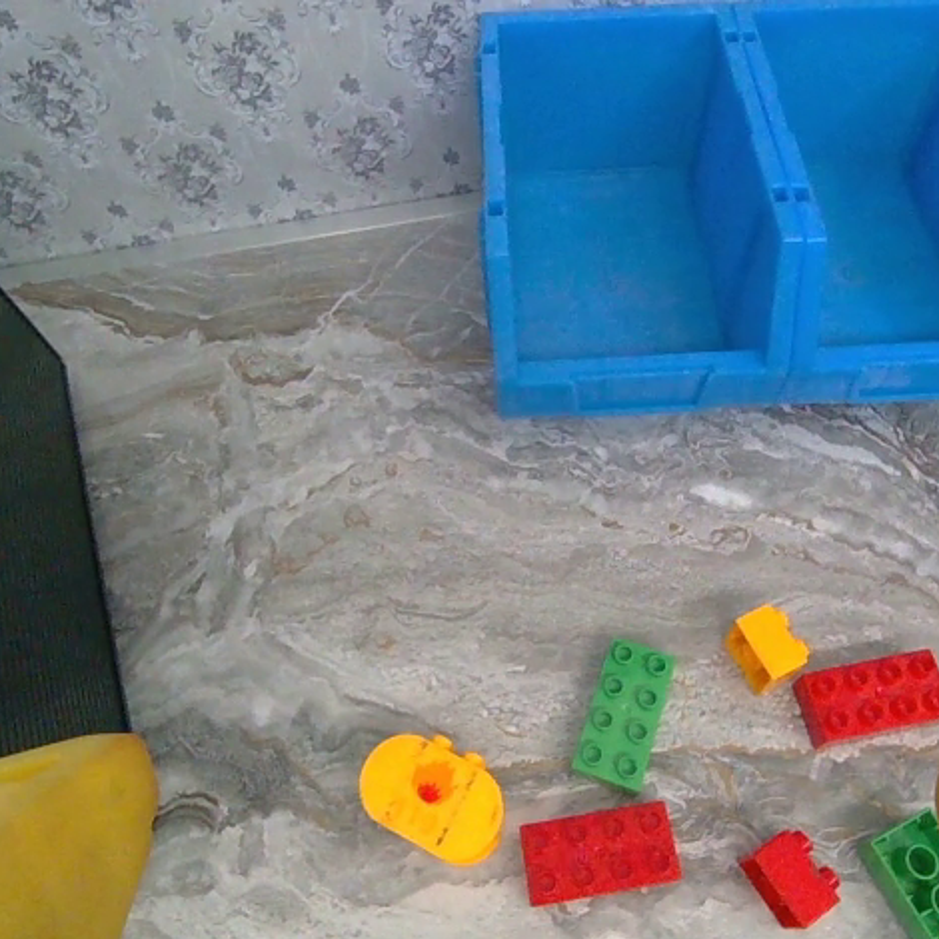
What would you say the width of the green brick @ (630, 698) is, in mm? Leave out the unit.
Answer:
30
